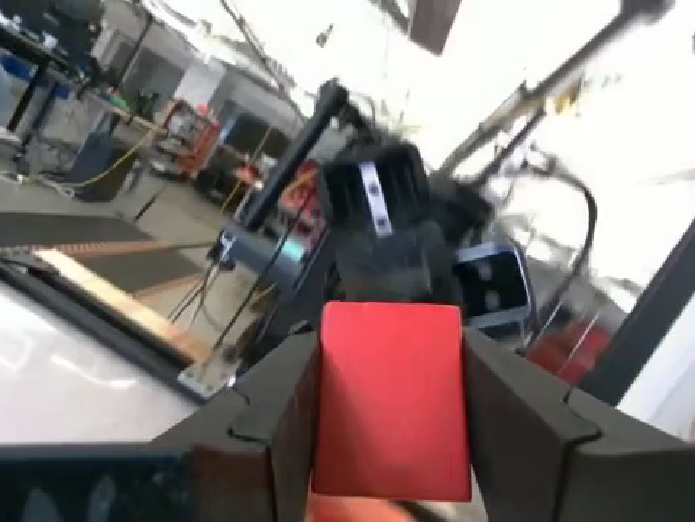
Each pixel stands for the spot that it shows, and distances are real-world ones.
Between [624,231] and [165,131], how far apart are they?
4.121 m

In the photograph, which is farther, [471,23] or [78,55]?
[78,55]

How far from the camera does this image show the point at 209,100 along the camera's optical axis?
4.678 meters

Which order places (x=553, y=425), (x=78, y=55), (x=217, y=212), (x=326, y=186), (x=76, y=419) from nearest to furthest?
(x=553, y=425) < (x=326, y=186) < (x=76, y=419) < (x=78, y=55) < (x=217, y=212)

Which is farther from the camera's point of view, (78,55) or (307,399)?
(78,55)

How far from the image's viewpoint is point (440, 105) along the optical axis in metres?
3.573

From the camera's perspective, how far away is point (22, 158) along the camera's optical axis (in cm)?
356.9

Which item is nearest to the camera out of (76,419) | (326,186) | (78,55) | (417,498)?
(417,498)

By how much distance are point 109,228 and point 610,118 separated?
11.340 feet

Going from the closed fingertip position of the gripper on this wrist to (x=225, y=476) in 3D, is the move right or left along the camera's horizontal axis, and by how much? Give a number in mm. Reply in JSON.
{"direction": "left", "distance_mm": 21}

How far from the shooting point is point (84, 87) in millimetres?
3974

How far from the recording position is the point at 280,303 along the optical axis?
55.6 cm

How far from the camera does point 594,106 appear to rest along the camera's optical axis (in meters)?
2.850

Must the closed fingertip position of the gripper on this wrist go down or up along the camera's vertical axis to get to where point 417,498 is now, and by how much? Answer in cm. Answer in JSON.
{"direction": "down", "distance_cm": 2.4}

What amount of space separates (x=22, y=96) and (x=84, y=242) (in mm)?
1686

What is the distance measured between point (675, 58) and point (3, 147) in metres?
4.528

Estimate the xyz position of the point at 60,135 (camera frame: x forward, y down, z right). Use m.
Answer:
(3.966, -1.070, -2.455)

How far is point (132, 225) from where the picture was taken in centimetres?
376.8

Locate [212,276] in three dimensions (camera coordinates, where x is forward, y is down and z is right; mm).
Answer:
(1152, 37, -333)

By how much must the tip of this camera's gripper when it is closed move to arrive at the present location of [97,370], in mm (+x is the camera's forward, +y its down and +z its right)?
(412, 103, -290)

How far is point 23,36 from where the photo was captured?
336.0 cm

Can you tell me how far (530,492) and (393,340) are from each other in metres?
0.038

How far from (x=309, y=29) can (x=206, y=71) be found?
4.025 feet

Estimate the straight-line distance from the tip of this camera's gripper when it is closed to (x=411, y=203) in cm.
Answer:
17.6

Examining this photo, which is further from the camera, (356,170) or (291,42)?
(291,42)

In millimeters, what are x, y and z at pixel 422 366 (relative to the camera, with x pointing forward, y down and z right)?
(96, 21, 15)

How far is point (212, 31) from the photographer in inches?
174.55
